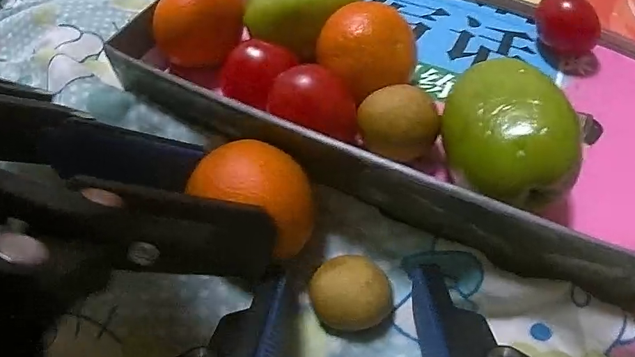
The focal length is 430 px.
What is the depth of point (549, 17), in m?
0.168
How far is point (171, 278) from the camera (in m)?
0.127
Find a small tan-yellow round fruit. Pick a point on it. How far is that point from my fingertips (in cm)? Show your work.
Where the fingertips would meet: at (359, 284), depth ≈ 12.9 cm
Small tan-yellow round fruit: at (350, 292), depth ≈ 11.0 cm
Forward = object depth - fingertip depth = 11.0 - 12.9 = -1.9 cm
Right of the fingertips ≈ -0.2 cm
Down from the fingertips ≈ -0.3 cm
Distance = sqrt(forward^2 + right^2 + down^2) = sqrt((-1.9)^2 + (-0.2)^2 + (-0.3)^2) = 1.9 cm
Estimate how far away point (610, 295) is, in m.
0.104
